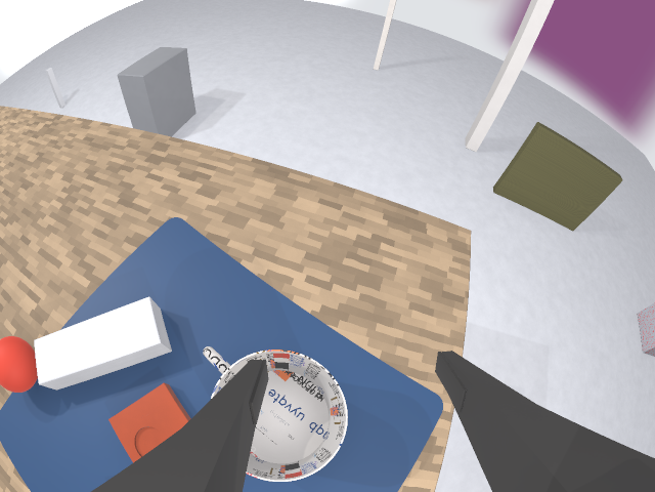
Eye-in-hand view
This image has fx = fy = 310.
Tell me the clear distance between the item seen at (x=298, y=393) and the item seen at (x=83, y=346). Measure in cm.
5 cm
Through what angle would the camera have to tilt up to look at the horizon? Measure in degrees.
56°
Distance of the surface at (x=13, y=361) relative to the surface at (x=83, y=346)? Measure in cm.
10 cm
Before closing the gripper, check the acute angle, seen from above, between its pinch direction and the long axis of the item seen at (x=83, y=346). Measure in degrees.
26°
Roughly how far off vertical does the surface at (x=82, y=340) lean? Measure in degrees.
90°
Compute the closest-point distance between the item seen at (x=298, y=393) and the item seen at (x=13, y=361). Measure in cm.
23 cm
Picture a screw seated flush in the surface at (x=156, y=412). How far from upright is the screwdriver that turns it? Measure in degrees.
0°
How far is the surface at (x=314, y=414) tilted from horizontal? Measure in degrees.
0°
